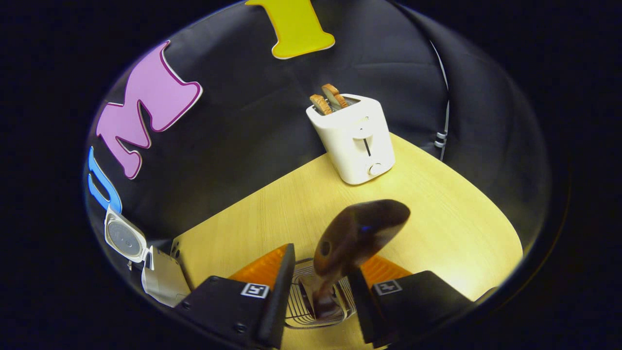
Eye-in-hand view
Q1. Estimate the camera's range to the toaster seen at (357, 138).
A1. 0.236 meters.

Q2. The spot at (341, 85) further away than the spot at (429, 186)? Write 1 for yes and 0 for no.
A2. 1

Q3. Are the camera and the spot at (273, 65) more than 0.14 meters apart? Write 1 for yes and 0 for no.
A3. 1

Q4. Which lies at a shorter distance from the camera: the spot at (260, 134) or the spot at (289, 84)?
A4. The spot at (289, 84).

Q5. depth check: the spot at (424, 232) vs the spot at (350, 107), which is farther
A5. The spot at (350, 107).

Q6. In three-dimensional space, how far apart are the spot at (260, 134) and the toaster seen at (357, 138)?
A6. 0.244 meters.

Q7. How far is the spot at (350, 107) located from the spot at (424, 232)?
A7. 0.267 meters.

